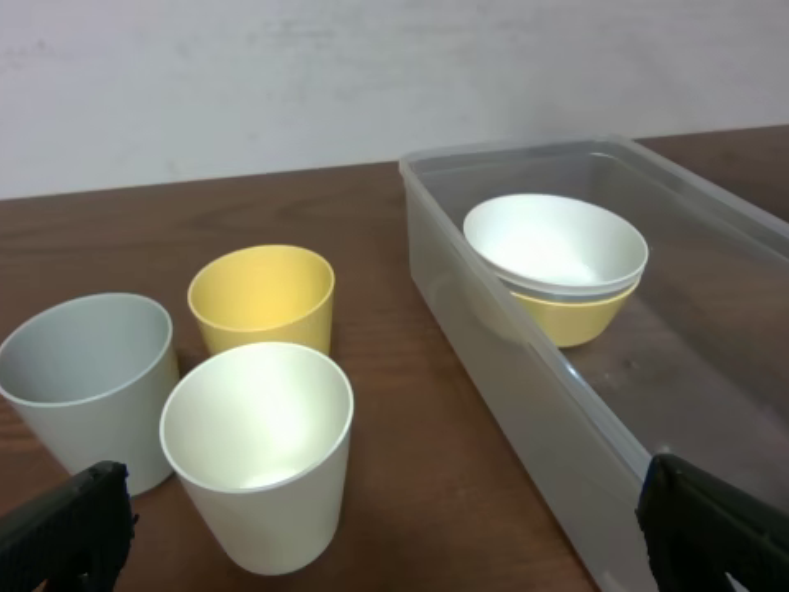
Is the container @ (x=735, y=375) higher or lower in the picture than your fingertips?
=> higher
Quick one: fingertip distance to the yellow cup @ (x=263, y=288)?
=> roughly 0.234m
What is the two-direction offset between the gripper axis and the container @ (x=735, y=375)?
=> 0.231m right / 0.122m down
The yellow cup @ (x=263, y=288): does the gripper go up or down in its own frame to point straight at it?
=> down
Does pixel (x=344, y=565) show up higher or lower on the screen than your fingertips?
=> lower
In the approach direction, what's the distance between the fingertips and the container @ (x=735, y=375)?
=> roughly 0.212m
